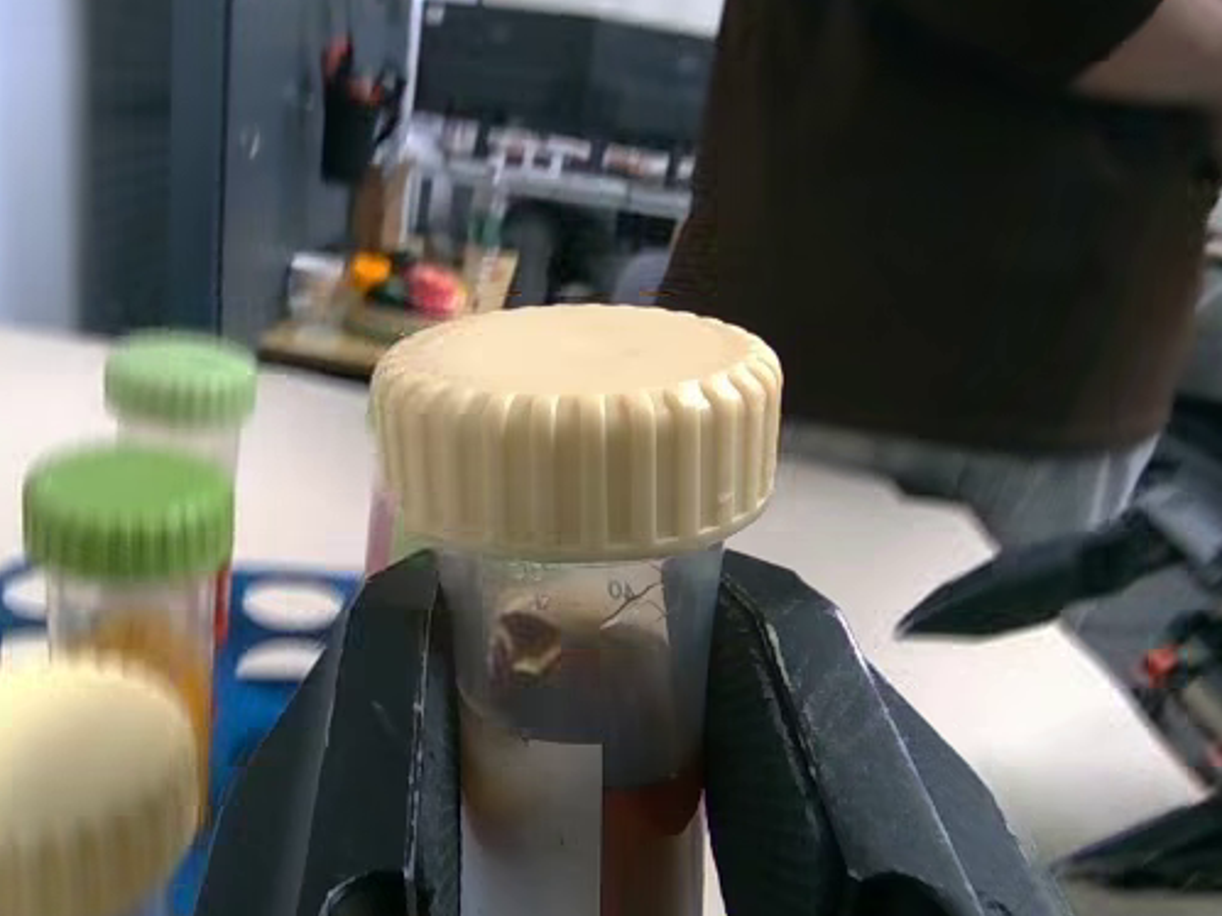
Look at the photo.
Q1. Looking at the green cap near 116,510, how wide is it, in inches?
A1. It measures about 1.3 in.

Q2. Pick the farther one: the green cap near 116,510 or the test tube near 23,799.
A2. I'd go with the green cap.

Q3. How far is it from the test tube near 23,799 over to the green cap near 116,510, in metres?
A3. The distance is about 0.067 m.

